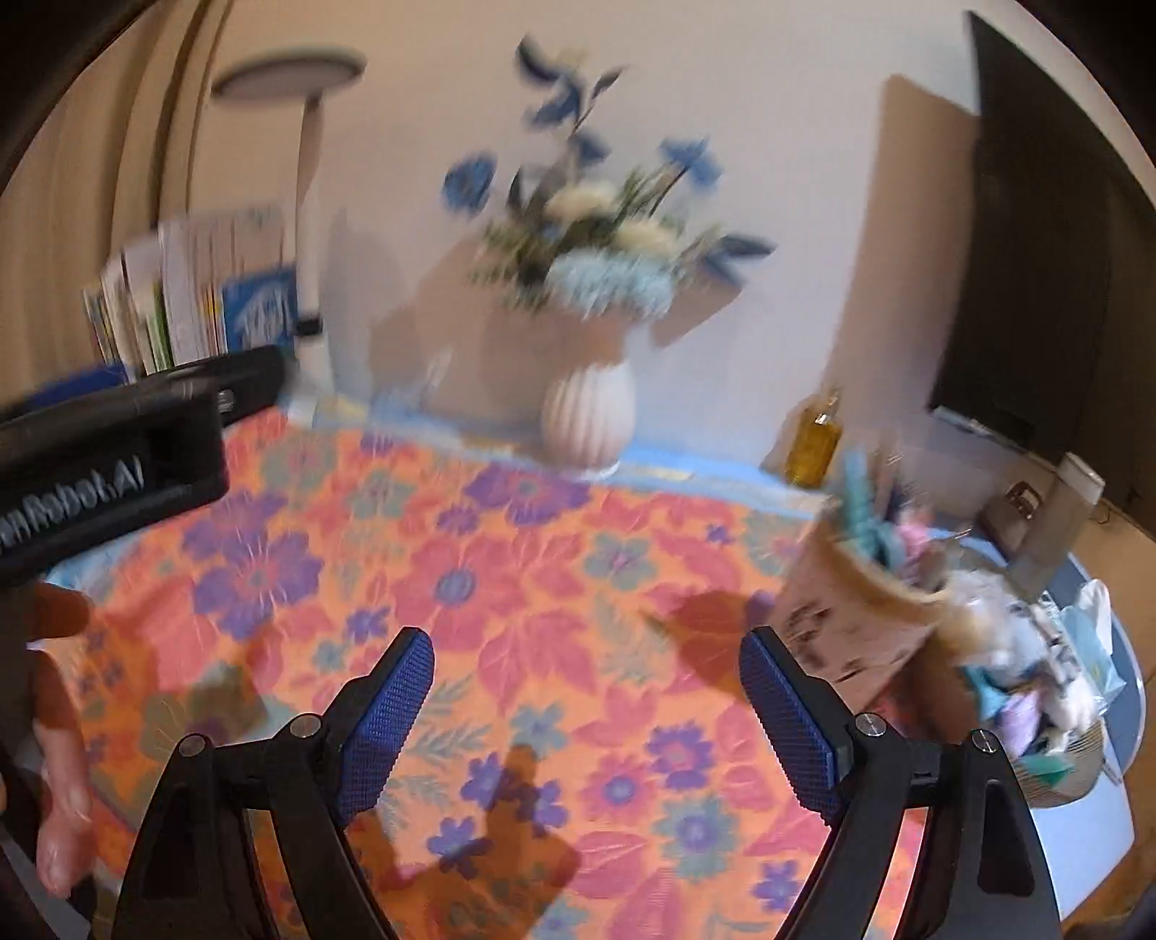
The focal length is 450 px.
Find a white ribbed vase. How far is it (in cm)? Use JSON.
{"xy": [592, 403], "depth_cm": 39.2}
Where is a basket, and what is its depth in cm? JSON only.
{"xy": [844, 618], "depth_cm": 18.8}
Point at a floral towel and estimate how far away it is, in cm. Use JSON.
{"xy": [587, 778], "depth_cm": 20.2}
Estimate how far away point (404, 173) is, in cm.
37.1
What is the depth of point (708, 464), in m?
0.513
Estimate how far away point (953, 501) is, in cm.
50.0
